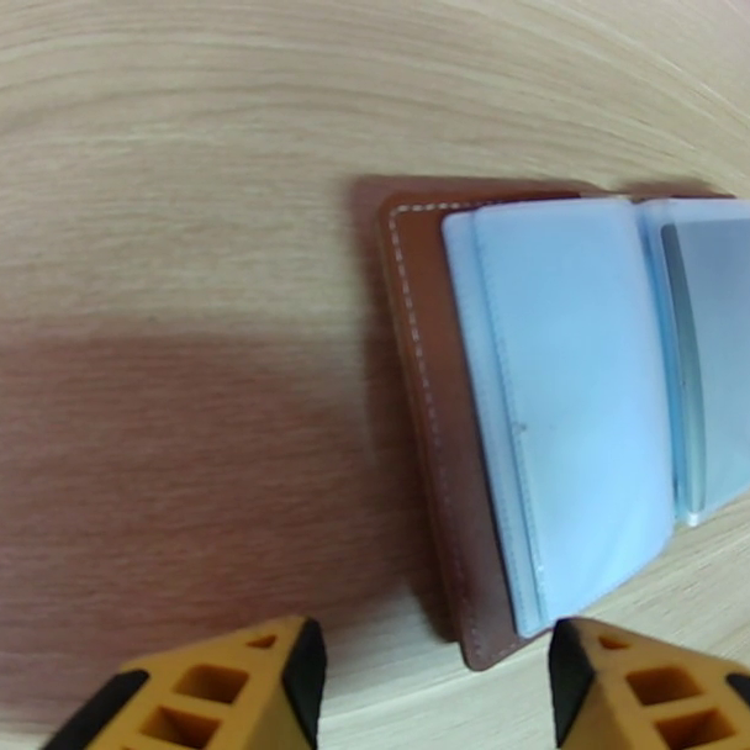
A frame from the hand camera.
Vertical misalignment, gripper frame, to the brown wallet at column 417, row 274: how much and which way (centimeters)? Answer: up 5.9 cm
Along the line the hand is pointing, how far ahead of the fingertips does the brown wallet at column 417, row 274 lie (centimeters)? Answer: roughly 3.6 cm
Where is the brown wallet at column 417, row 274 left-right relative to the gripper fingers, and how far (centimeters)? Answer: left 0.4 cm
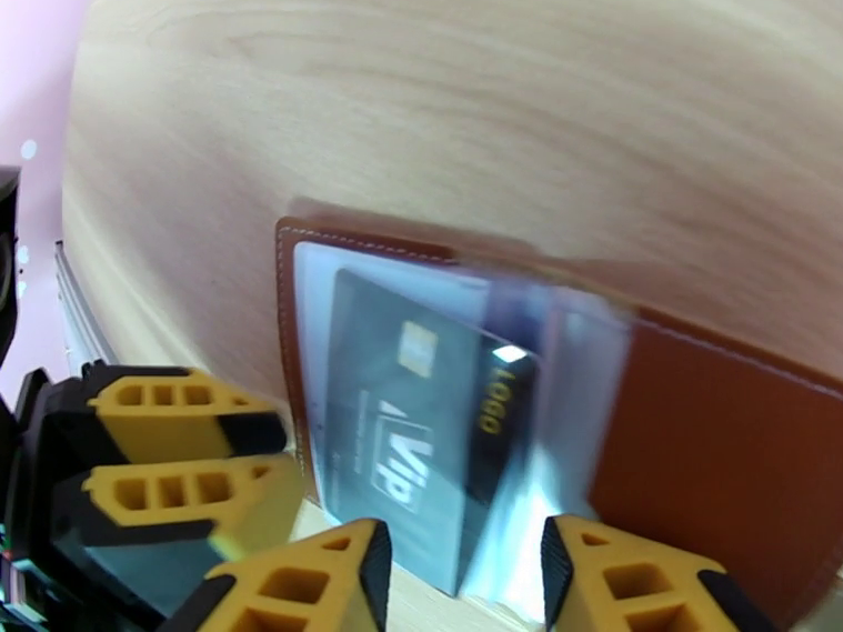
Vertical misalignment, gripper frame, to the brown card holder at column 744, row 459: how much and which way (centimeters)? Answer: up 3.1 cm
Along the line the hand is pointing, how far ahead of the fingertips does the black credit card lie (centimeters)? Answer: roughly 2.1 cm
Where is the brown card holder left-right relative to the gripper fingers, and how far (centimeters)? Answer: right 4.7 cm
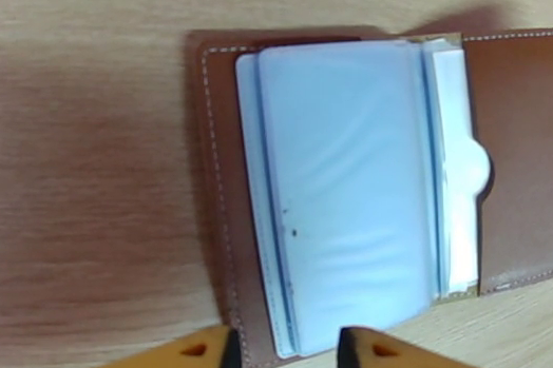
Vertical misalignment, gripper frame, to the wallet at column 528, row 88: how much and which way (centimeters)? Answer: up 2.8 cm
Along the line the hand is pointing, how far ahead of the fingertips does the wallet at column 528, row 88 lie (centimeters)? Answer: roughly 8.2 cm
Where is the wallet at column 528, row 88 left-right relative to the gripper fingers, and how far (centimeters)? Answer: right 9.2 cm
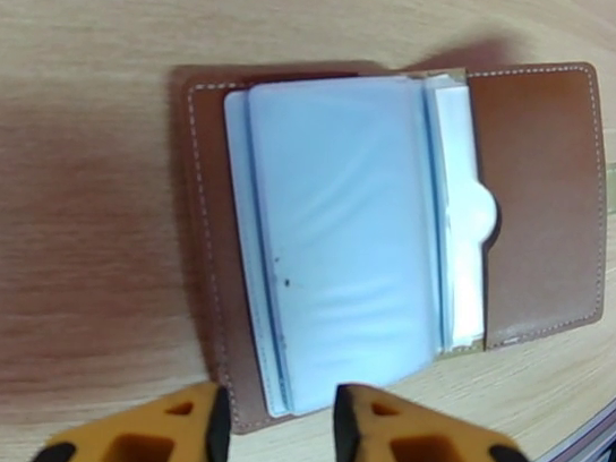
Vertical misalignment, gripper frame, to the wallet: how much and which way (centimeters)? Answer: up 0.4 cm
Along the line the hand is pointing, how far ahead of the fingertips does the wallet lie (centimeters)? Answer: roughly 7.0 cm
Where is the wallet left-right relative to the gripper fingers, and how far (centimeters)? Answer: right 9.6 cm
